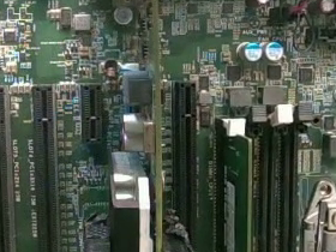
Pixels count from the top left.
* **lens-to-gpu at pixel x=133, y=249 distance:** 13.2 centimeters.
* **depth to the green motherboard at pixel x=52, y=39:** 20.0 centimeters.
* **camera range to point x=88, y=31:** 20.3 centimeters.
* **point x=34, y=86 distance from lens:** 20.1 centimeters.
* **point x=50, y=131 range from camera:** 20.4 centimeters.
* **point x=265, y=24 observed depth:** 21.5 centimeters.
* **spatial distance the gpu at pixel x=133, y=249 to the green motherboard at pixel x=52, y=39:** 10.7 centimeters.
